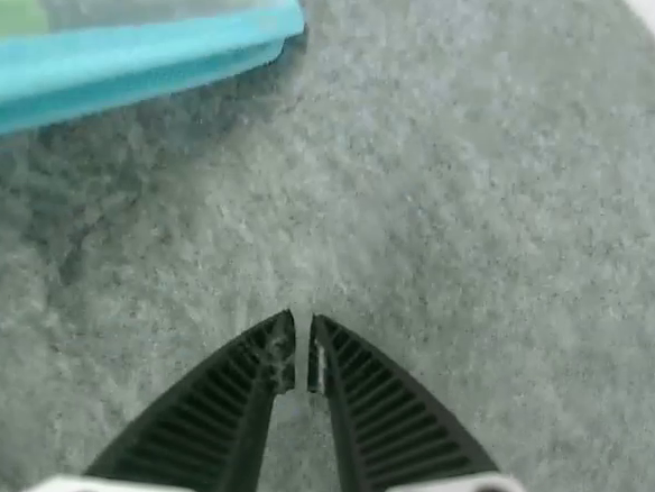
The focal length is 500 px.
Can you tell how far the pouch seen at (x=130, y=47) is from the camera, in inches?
roughly 4.9 inches
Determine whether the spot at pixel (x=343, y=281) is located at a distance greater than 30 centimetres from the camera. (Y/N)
N
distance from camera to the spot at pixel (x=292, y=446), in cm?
roughly 16.5 centimetres
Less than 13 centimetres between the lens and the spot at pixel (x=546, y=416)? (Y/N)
N
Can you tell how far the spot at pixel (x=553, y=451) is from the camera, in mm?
roughly 204 millimetres
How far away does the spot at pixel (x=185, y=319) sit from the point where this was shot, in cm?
roughly 16.1 centimetres
